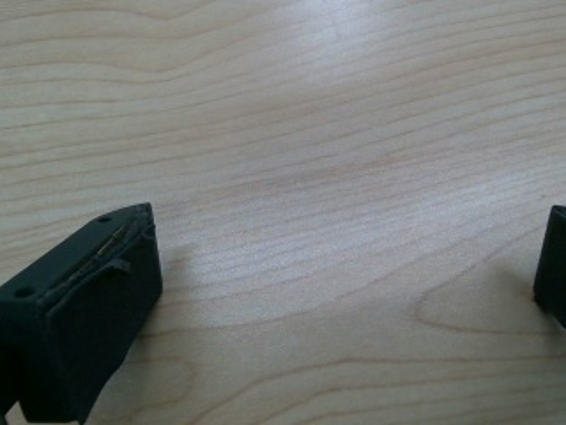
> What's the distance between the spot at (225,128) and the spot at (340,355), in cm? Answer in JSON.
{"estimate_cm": 7.2}
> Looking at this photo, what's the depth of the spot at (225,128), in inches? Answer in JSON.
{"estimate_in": 4.6}
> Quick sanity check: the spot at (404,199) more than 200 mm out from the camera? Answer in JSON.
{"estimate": false}
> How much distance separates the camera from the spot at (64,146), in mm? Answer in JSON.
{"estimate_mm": 119}
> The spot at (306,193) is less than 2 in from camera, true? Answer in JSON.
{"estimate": false}
